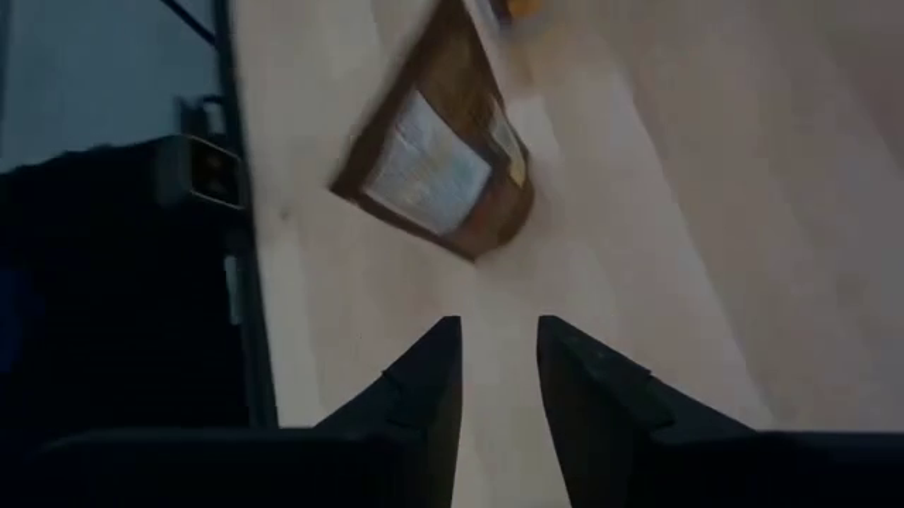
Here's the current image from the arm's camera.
Along its own axes, the gripper should go toward the pouch located at (439,157) by 1.7 cm to the left and 3.0 cm up.
Projected onto the approach axis, the distance from the fingertips to the pouch located at (439,157) comes to 7.5 cm.
